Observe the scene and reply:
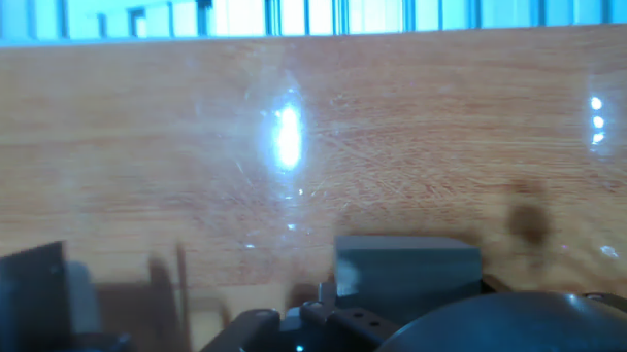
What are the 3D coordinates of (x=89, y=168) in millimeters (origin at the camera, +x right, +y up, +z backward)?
(-148, 5, -314)

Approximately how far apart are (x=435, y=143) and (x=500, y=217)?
6.7 centimetres

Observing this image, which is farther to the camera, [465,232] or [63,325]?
[465,232]

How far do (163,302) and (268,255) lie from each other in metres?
0.076

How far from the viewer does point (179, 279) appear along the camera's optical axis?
0.314m

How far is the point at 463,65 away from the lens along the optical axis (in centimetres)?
31.5

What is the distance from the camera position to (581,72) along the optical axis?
31.5cm

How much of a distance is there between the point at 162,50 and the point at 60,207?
0.406 ft

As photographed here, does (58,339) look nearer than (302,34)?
Yes

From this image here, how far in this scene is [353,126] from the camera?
315mm

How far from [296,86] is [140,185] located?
123mm

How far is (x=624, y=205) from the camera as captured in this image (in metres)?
0.316

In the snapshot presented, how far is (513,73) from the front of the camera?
315 millimetres

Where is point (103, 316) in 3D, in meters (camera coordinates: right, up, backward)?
(-0.140, -0.094, -0.314)

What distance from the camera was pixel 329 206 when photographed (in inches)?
12.39

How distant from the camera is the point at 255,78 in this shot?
314 mm

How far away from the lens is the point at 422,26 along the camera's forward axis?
12.51 inches

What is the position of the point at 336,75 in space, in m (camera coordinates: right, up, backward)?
(0.016, 0.068, -0.314)

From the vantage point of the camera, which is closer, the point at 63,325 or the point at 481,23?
the point at 63,325

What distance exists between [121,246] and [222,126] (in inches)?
4.12
